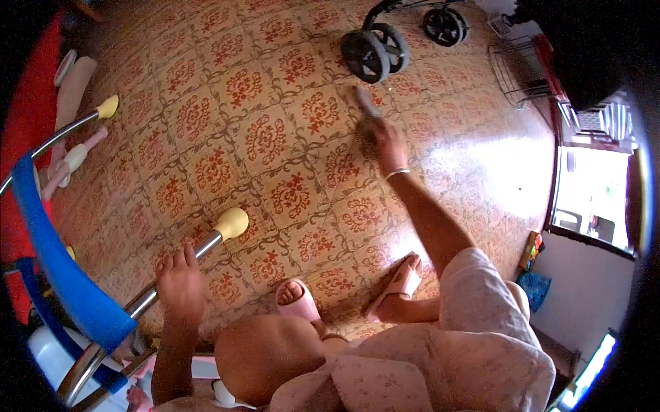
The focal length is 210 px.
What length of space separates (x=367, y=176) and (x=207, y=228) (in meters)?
0.427

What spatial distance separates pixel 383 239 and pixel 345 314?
0.881ft

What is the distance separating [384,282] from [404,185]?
13.19 inches

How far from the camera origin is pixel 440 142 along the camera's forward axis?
0.560m

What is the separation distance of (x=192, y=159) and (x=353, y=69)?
0.463 m

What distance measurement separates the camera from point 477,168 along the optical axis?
0.614 meters

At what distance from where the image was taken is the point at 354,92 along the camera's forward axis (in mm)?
487

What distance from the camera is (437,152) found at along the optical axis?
0.561 m

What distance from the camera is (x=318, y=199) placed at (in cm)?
51.6

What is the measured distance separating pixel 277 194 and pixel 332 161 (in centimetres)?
15.3

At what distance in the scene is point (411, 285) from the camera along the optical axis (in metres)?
0.563

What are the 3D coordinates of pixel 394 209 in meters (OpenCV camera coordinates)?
(0.203, 0.020, 0.561)

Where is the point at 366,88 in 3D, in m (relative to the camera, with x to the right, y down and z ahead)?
(0.119, -0.300, 0.490)

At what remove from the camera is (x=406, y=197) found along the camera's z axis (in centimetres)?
41.0

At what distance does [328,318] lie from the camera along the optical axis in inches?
22.99

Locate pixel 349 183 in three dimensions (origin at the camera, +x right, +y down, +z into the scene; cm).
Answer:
(7.1, -4.7, 52.3)

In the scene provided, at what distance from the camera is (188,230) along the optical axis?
463 millimetres

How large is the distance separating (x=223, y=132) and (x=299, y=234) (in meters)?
0.311
